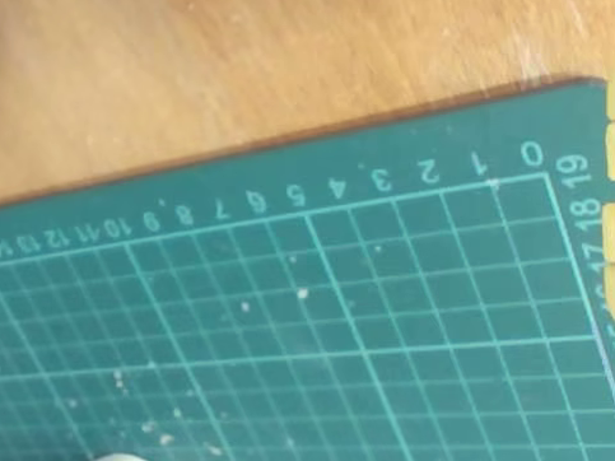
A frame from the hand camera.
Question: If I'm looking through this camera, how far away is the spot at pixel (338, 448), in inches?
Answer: About 14.6 inches from the camera.

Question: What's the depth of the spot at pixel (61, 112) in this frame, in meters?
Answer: 0.326 meters or so.

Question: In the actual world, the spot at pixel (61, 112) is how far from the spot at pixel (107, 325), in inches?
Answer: ~3.7 inches

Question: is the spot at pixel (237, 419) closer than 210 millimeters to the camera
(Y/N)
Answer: N

